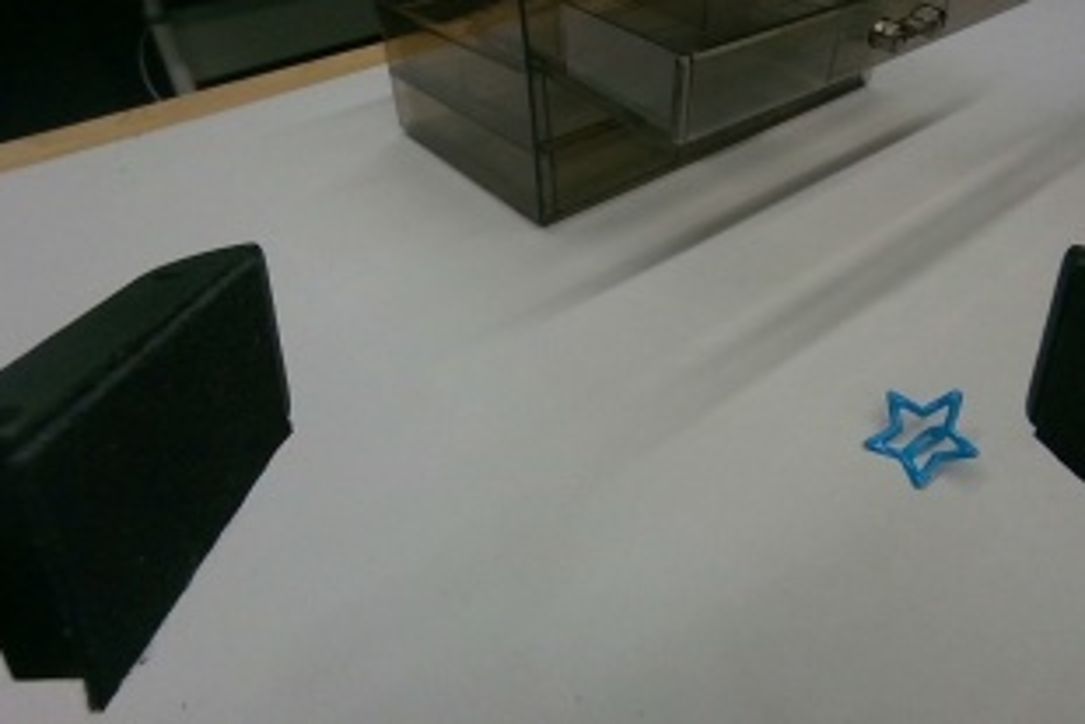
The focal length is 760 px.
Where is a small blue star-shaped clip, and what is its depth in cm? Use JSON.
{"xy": [939, 435], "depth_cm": 23.3}
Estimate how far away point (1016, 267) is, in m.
0.306
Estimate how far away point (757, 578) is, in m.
0.200
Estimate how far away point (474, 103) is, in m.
0.339
